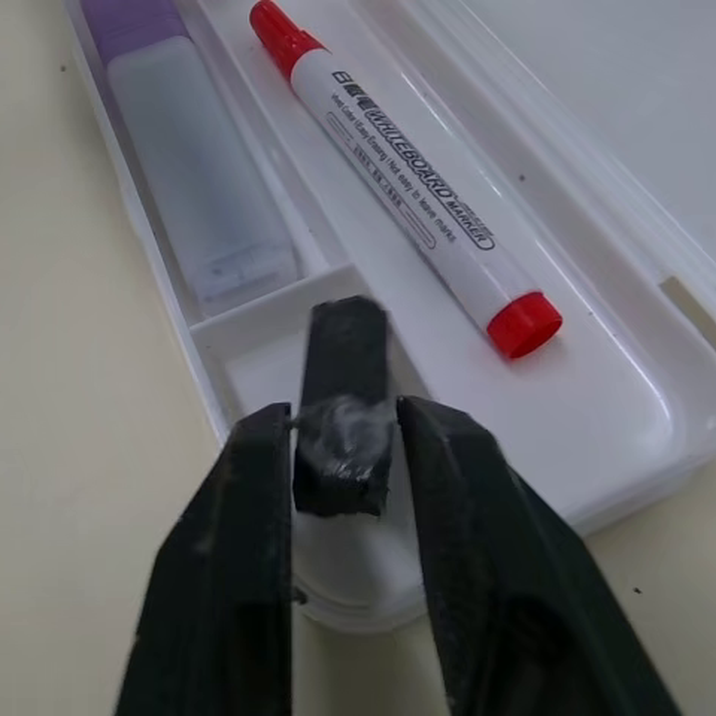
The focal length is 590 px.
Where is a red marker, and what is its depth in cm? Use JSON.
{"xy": [494, 290], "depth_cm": 12.4}
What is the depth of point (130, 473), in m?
0.13
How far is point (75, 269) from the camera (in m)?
0.15
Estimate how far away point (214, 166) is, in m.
0.16
